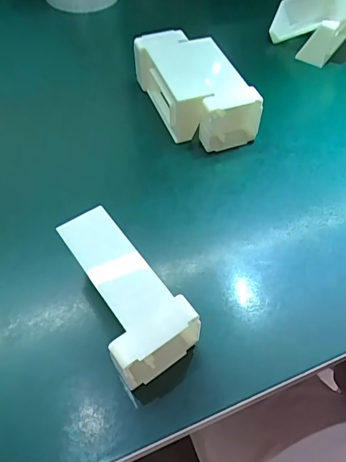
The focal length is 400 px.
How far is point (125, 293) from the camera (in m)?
0.24
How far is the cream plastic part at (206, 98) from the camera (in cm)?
39.7
